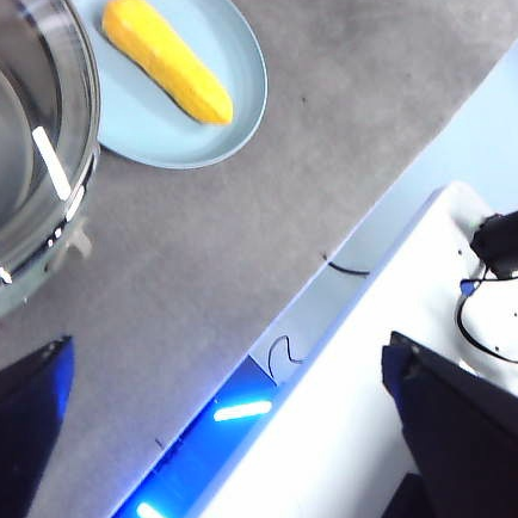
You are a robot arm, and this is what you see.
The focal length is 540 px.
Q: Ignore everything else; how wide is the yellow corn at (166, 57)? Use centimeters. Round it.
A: 4 centimeters
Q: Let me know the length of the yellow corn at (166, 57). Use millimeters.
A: 135 millimeters
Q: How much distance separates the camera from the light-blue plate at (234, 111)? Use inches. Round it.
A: 19 inches
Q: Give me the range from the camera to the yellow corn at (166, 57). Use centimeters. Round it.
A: 44 centimeters
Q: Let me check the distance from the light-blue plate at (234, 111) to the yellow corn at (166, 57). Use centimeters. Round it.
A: 8 centimeters
